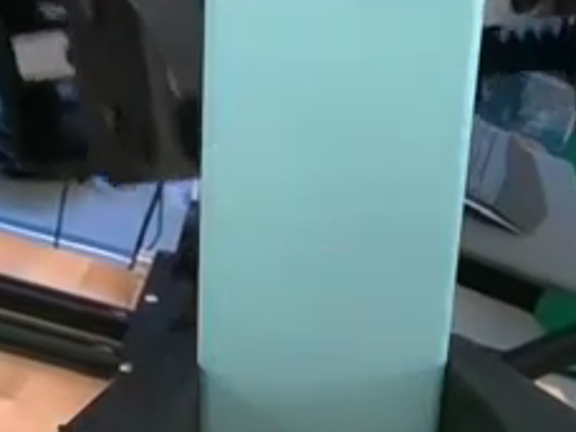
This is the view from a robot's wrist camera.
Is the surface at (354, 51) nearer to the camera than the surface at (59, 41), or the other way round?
The surface at (354, 51).
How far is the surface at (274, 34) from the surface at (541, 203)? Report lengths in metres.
About 1.106 meters.
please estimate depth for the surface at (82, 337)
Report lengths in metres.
About 0.616 meters.
